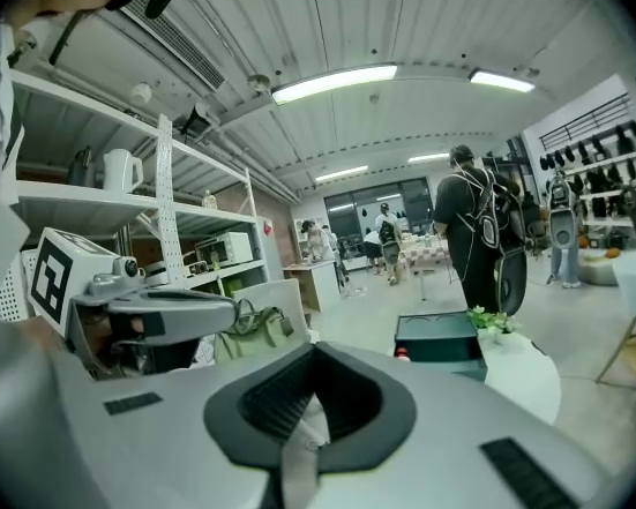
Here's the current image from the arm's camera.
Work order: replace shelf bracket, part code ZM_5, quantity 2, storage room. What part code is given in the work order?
ZM_5
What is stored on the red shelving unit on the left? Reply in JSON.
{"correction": "The shelving unit on the left is white, not red.", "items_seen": ["white kettle", "dark jug or kettle", "white microwave-like appliance"]}
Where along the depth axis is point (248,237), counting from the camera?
1.66 metres
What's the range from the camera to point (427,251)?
1.60 metres
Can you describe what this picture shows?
A wide-angle view of a bright indoor workspace with white shelves on the left, a green bag and a small plant nearby, and several people, some wearing backpack-like gear, standing around the room.
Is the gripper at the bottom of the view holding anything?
Nothing that can be clearly seen.
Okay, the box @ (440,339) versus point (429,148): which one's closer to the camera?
The box @ (440,339)
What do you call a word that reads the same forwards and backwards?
It is called a palindrome.
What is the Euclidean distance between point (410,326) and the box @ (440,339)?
0.12 metres
